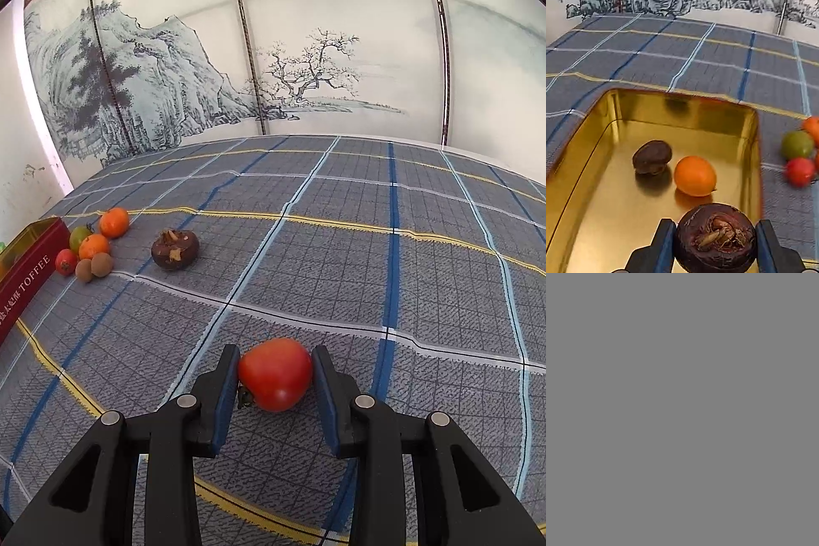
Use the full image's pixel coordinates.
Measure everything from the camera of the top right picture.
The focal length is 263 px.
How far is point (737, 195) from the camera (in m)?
0.262
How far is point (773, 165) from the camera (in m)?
0.295
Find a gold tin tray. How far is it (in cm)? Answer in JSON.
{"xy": [581, 211], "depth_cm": 22.4}
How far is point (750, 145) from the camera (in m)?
0.290
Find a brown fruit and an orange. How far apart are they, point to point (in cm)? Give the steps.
Brown fruit: at (652, 158), depth ≈ 24.5 cm
Orange: at (694, 176), depth ≈ 23.4 cm
Difference across the image ≈ 4.5 cm
Depth difference = 24.5 - 23.4 = 1.1 cm
Distance = √(difference across the image² + depth difference²) = √(4.5² + 1.1²) = 4.6 cm
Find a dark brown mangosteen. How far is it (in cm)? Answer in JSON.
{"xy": [714, 243], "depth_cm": 10.2}
